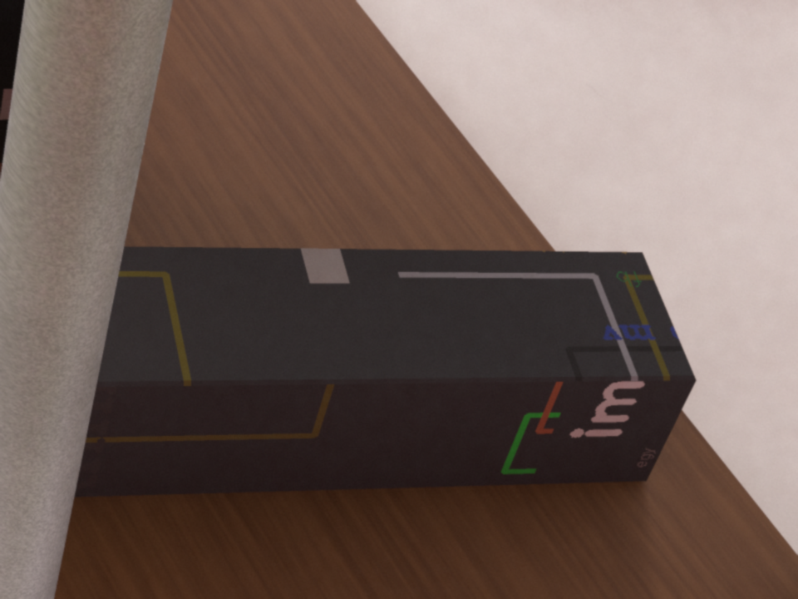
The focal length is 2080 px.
Q: In three-dimensional space, how far apart are the point at (61,538) and the point at (462,595)?
A: roughly 19.9 cm
Q: Is the point at (87,178) in front of the point at (377,479), as seen from the camera?
A: yep
Q: Going by depth from the camera, is the point at (256,581) the nearer one relative to the point at (61,538)?
A: nope
